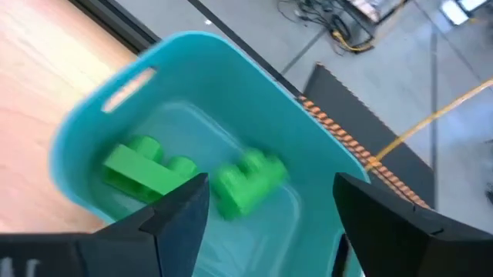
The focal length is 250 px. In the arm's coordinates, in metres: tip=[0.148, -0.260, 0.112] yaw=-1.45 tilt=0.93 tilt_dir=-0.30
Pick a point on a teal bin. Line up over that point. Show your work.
Teal bin: pixel (254, 100)
Going straight down, the gripper lands at: (190, 218)
Gap right in the picture ~ 0.028 m
Gap up in the picture ~ 0.090 m
Picture right, in the arm's axes = (cos(yaw), sin(yaw)) = (cos(-1.45), sin(-1.45)) = (0.121, -0.993)
Picture up, in the arm's axes = (-sin(yaw), cos(yaw)) = (0.993, 0.121)
Move = gap right * picture right + gap up * picture up = 0.028 * (0.121, -0.993) + 0.090 * (0.993, 0.121) = (0.093, -0.017) m
Target = tip + move = (0.148, -0.260) + (0.093, -0.017) = (0.241, -0.277) m
Distance to move = sqrt(0.093**2 + (-0.017)**2) = 0.095 m
Lined up before the move (within 0.02 m)? 0.095 >= 0.02, so no
